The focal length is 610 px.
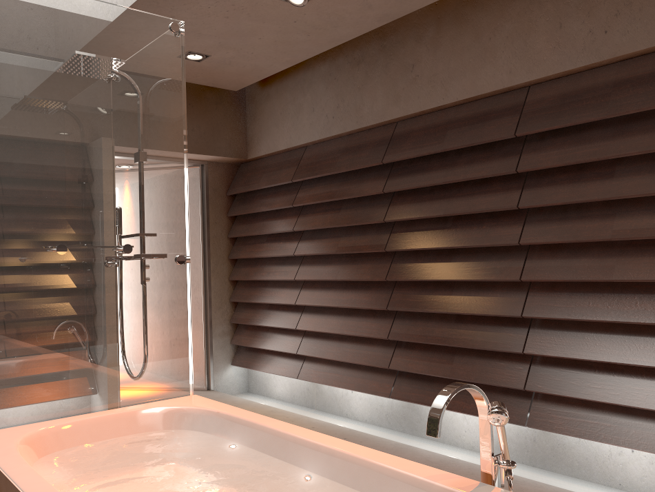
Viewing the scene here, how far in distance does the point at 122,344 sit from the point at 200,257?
9.22 feet

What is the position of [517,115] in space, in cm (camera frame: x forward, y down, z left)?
(326, -70, -101)

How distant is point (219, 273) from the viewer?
5.39 m

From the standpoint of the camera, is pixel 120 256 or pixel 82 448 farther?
pixel 120 256

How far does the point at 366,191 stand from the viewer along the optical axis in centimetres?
408

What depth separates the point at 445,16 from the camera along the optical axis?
3648 mm

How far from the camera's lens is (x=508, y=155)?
329 cm

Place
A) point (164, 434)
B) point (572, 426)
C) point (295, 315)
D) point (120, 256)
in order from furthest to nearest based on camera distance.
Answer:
point (295, 315)
point (572, 426)
point (120, 256)
point (164, 434)

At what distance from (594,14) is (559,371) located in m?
1.75

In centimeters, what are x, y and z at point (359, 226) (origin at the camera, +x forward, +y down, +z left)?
(426, -14, -23)

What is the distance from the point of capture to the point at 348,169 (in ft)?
13.8

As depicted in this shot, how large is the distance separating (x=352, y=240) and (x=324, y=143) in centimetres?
85

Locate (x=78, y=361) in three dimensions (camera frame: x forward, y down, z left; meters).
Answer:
(2.44, 0.46, 1.00)

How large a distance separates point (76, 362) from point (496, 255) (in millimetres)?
2193

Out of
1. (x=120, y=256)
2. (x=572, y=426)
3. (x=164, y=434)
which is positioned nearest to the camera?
(x=164, y=434)

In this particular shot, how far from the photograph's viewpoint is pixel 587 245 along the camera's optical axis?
2998mm

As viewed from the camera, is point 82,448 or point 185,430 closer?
point 82,448

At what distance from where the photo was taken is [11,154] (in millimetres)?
2318

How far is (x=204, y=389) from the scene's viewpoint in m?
5.30

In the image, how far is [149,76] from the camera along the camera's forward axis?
8.81ft

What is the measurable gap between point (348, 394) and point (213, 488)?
2.75 metres

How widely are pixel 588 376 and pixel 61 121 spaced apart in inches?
104

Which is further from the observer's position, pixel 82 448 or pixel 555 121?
pixel 555 121
